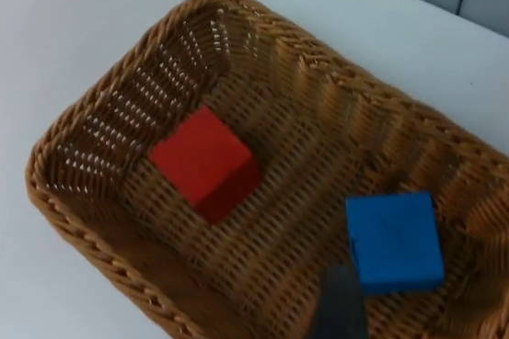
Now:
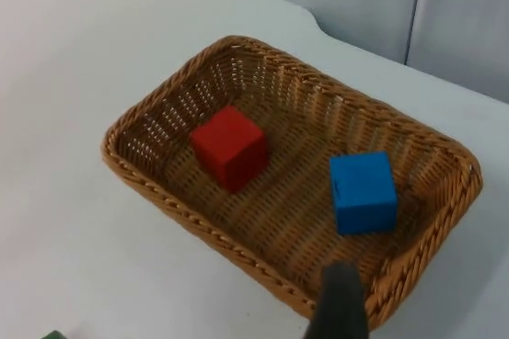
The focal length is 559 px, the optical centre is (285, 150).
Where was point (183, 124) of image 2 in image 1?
[147, 119]
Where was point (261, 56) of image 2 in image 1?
[252, 23]
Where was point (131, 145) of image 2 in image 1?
[70, 162]
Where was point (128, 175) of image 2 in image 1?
[60, 222]
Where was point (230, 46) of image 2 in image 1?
[207, 5]
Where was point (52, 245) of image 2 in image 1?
out of view
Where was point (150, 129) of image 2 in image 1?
[98, 135]
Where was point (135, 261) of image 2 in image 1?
[87, 317]
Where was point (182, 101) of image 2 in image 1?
[142, 90]
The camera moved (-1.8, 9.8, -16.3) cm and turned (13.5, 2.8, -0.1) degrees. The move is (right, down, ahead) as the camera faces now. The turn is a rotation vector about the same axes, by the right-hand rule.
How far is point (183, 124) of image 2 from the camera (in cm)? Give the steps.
In image 1: (147, 119)
Lens distortion: small
Corrected for the turn = (147, 119) rotated by (-13.5, -2.8, 0.1) degrees = (115, 252)
Parallax in y = 252 - 124 = 128 px
Pixels from centre = 252 - 150 = 102 px
Depth = (focal length · move down - pixels from centre · move ahead) / parallax = (559 · 9.8 - 102 · (-16.3)) / 128 = (5478.2 - (-1662.6)) / 128 = 7140.8 / 128 = 55.8 cm
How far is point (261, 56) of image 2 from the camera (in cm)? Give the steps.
In image 1: (252, 23)
Lens distortion: small
Corrected for the turn = (252, 23) rotated by (-13.5, -2.8, 0.1) degrees = (226, 157)
Parallax in y = 157 - 56 = 101 px
Pixels from centre = 157 - 150 = 7 px
Depth = (focal length · move down - pixels from centre · move ahead) / parallax = (559 · 9.8 - 7 · (-16.3)) / 101 = (5478.2 - (-114.1)) / 101 = 5592.3 / 101 = 55.4 cm
